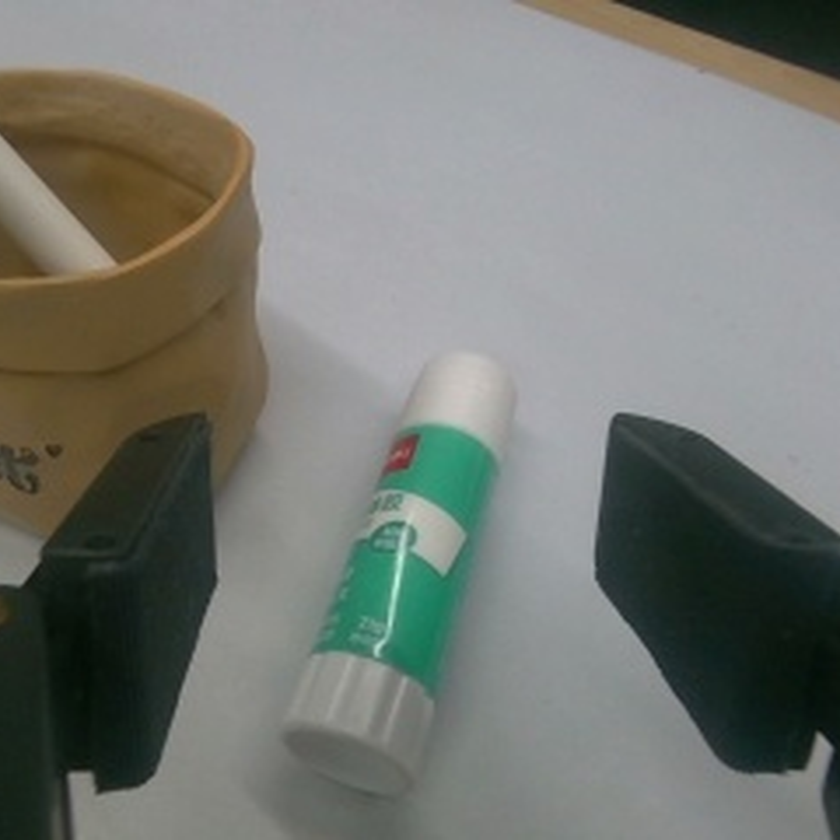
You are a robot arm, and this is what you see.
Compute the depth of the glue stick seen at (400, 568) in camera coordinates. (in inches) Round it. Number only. 6
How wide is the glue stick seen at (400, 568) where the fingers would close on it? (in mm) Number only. 22
